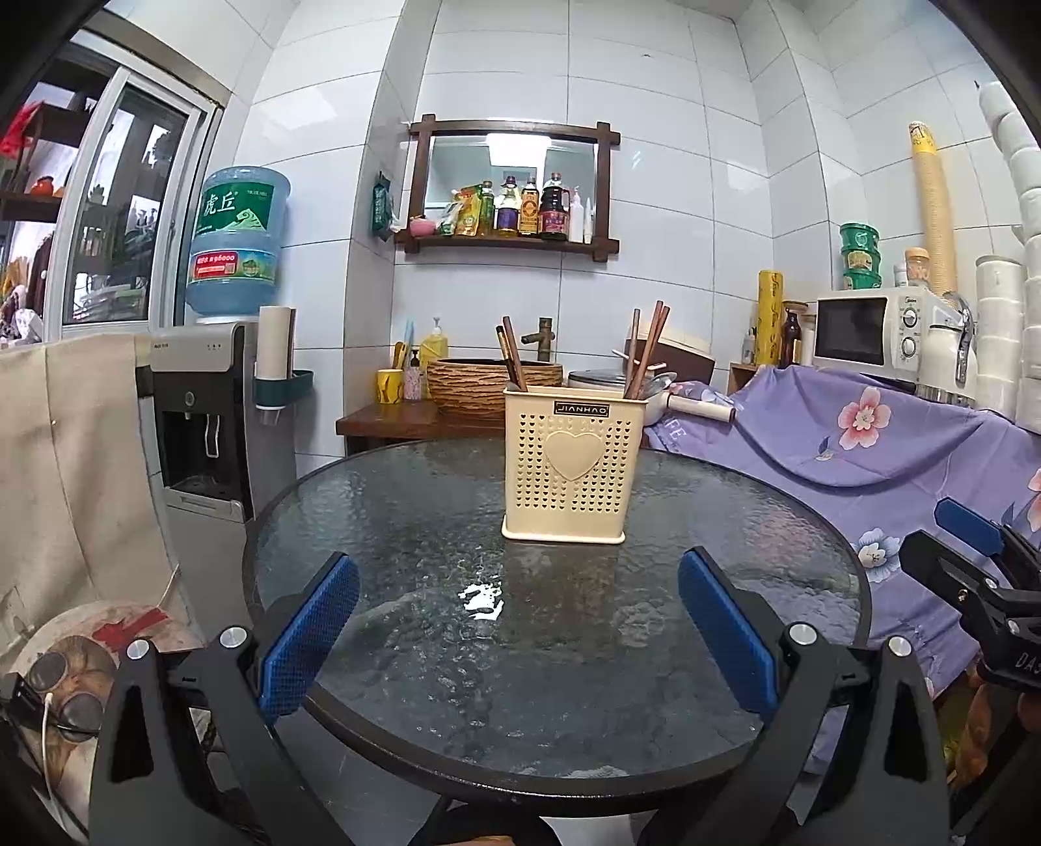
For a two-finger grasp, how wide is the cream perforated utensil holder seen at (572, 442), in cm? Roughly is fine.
About 13cm across.
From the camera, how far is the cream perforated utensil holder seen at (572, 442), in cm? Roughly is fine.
That's 39cm.
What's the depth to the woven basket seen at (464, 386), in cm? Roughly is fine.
Approximately 98cm.
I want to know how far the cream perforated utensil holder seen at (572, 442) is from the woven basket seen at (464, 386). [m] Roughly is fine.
Roughly 0.64m in a straight line.
